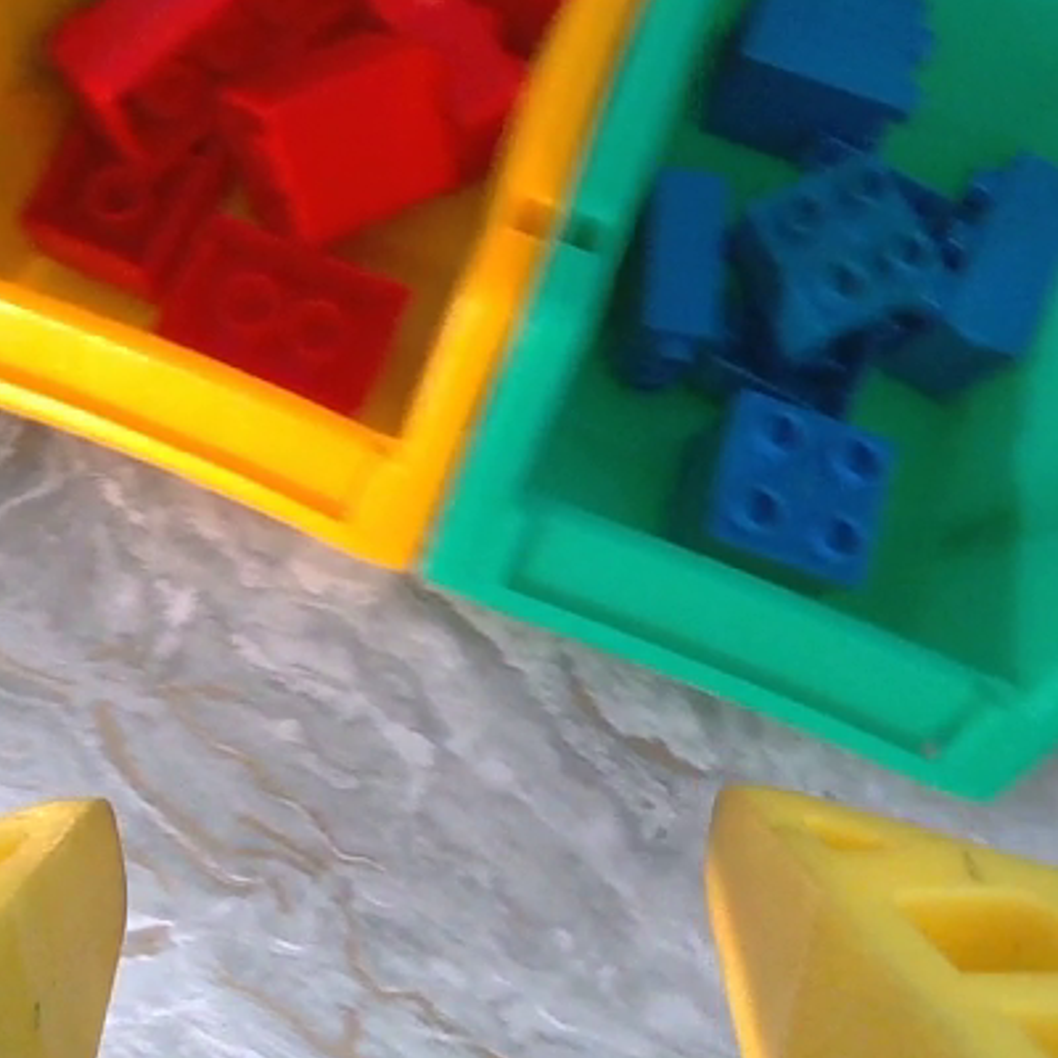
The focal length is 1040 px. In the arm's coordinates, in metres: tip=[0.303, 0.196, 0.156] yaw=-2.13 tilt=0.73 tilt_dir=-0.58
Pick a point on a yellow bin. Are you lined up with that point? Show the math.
Yellow bin: pixel (178, 406)
Spot straight below the gripper: (407, 797)
Gap right in the image ≈ -0.044 m
Gap up in the image ≈ 0.075 m
Image right, in the arm's axes = (cos(yaw), sin(yaw)) = (cos(-2.13), sin(-2.13)) = (-0.531, -0.848)
Image up, in the arm's axes = (-sin(yaw), cos(yaw)) = (0.848, -0.531)
Move = gap right · image right + gap up · image up = -0.044 · (-0.531, -0.848) + 0.075 · (0.848, -0.531) = (0.087, -0.003) m
Target = tip + move = (0.303, 0.196) + (0.087, -0.003) = (0.390, 0.193) m
Length of the move = √(0.087² + (-0.003)²) = 0.087 m
Lined up (within 0.02 m)? 0.087 ≥ 0.02, so no
